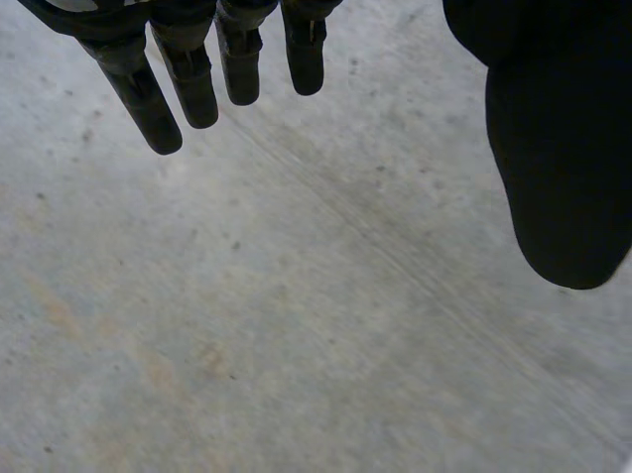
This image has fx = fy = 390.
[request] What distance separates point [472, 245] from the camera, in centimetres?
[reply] 49.4 centimetres
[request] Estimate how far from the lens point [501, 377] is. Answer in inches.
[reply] 17.5 inches
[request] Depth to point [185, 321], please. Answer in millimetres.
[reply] 475 millimetres
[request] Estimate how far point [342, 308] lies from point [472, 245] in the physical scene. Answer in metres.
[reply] 0.185 metres
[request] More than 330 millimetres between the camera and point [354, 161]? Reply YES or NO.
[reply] YES
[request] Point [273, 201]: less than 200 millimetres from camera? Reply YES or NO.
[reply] NO
